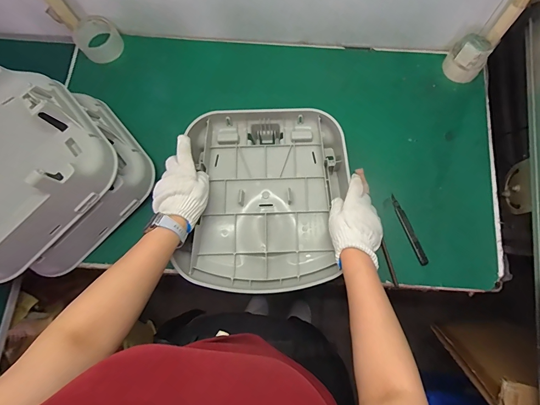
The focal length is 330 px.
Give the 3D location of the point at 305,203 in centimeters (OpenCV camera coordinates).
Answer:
(6.9, 0.2, 62.3)

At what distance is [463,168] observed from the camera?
2.213 ft

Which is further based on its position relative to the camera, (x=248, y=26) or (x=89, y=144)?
(x=248, y=26)

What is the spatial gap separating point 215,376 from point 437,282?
0.523m

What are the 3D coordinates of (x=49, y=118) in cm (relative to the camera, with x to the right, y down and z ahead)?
(-35.0, -13.5, 56.8)

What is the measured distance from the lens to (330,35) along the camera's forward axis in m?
0.763

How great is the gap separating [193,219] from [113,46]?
20.05 inches

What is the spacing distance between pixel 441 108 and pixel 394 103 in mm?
103

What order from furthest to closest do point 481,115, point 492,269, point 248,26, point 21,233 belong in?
point 248,26 > point 481,115 > point 492,269 > point 21,233

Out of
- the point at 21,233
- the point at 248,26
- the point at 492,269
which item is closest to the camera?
the point at 21,233

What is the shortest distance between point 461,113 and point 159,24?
723mm

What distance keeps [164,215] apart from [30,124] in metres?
0.292

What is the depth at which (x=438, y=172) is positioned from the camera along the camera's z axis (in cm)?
68.7

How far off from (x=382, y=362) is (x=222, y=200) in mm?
384

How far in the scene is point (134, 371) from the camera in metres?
0.266

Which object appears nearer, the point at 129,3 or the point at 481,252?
the point at 481,252

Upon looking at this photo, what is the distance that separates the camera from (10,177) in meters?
0.579

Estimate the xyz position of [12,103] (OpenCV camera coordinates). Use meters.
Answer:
(-0.439, -0.170, 0.616)

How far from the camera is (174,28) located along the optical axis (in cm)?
81.6

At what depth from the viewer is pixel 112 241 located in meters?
0.704

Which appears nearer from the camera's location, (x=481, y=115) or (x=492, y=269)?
(x=492, y=269)

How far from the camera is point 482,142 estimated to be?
2.228 ft

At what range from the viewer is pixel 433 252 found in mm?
646
